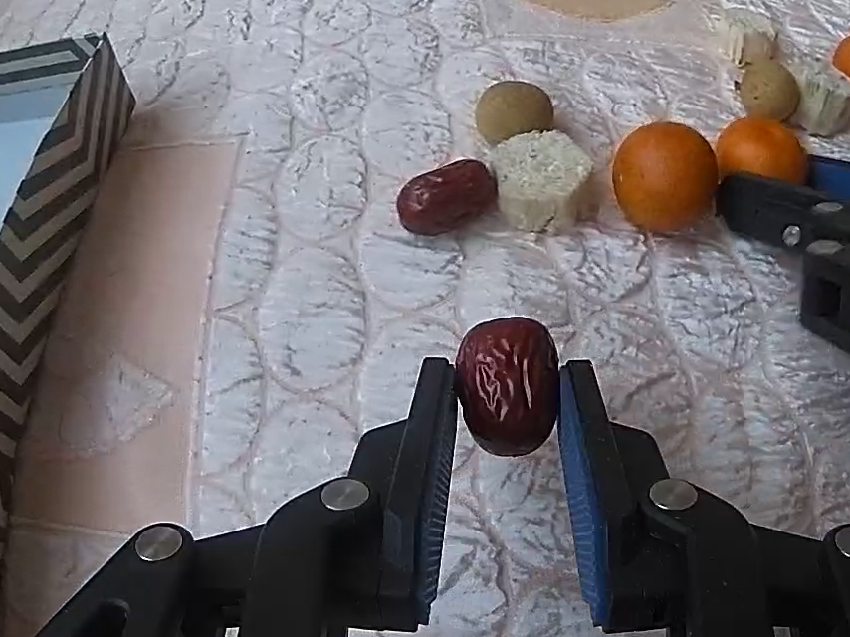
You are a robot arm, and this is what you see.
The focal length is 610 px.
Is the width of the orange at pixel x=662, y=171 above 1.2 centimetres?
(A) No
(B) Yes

B

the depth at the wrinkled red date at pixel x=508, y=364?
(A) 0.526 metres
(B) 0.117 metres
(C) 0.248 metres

B

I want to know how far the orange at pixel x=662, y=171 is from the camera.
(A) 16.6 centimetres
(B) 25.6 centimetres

A

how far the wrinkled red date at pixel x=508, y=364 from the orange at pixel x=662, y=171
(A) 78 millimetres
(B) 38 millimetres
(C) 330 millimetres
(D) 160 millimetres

A

